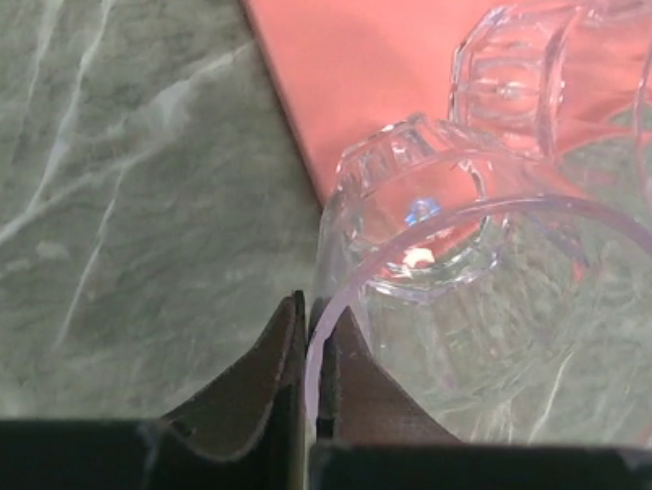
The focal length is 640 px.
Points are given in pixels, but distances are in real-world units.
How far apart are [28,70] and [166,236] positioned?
6.2cm

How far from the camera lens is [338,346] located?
111mm

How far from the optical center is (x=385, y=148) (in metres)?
0.238

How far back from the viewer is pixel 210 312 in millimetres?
221

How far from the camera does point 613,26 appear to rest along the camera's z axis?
0.288 meters

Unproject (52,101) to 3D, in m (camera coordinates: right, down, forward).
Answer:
(-0.077, -0.040, 0.179)

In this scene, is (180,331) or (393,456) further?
(180,331)

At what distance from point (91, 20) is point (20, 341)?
9.6 cm

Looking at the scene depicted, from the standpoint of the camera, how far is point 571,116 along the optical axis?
11.37 inches

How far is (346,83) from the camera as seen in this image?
224 mm

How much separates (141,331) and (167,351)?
0.012 metres

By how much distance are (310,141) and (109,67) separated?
0.070m

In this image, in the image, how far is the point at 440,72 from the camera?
0.244 m

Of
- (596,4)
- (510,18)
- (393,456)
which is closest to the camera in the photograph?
(393,456)

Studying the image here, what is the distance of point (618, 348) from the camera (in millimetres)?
355

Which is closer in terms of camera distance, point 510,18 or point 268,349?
point 268,349

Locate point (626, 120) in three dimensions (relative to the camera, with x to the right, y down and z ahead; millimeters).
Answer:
(151, -62, 311)

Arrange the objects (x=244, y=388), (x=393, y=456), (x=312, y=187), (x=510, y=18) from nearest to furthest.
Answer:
(x=393, y=456), (x=244, y=388), (x=312, y=187), (x=510, y=18)

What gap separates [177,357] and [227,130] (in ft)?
0.259

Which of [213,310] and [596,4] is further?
[596,4]

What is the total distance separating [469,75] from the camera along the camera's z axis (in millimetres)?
251

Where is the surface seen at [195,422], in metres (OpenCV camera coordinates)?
(-0.016, 0.022, 0.079)

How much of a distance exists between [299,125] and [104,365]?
101mm
